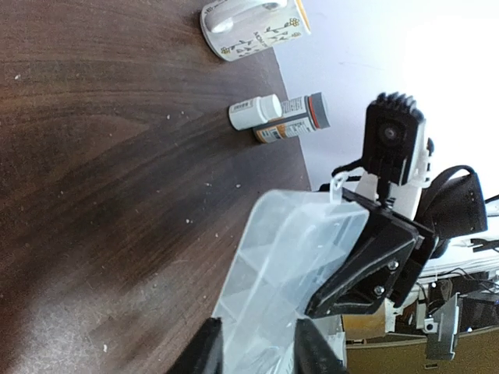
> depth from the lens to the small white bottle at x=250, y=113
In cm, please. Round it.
Approximately 30 cm
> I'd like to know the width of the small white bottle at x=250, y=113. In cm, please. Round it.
Approximately 3 cm
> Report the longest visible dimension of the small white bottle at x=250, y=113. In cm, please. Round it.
Approximately 6 cm
